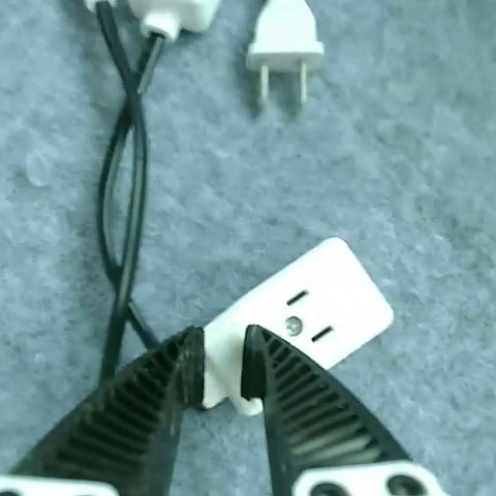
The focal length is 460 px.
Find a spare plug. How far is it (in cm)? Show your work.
Location: (283, 40)
Edge pixels: (248, 47), (324, 53)
Size in the image = √((324 - 248)² + (53 - 47)²) = 76 px
Physical size ≈ 2.4 cm
Depth = focal length × physical size / size in the image = 460 × 2.4 / 76 = 14.5 cm
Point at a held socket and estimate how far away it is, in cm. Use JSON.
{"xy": [305, 316], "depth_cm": 13.0}
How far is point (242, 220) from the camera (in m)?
0.148
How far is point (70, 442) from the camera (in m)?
0.081
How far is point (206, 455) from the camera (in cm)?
14.0
